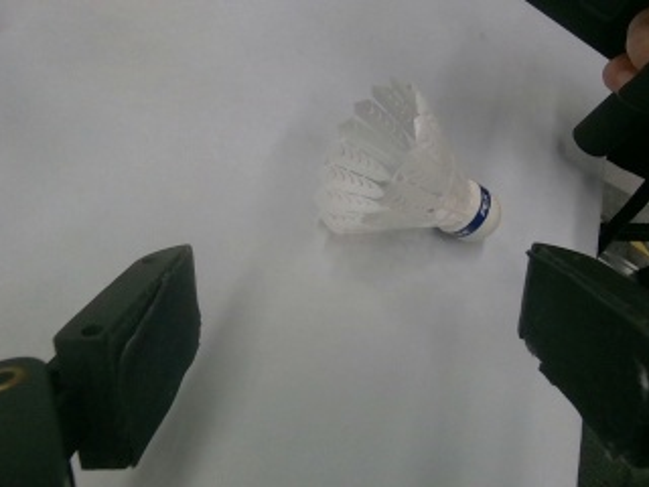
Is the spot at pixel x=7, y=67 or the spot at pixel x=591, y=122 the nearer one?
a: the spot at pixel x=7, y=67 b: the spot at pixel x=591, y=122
a
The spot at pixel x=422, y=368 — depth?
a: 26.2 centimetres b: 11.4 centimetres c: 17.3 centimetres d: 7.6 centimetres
c
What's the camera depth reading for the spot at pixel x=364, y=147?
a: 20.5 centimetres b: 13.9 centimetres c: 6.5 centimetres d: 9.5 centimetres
a
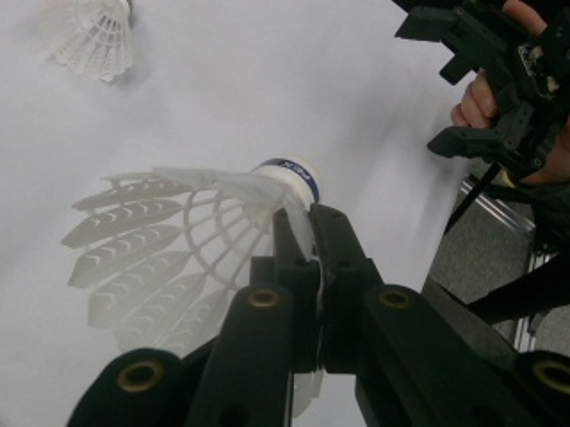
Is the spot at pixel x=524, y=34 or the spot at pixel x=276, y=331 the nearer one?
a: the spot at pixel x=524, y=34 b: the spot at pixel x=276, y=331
b
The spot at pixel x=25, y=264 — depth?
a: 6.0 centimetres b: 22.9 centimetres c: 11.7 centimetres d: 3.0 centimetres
b
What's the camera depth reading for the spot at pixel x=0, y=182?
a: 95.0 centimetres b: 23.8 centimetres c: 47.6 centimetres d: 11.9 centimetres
b
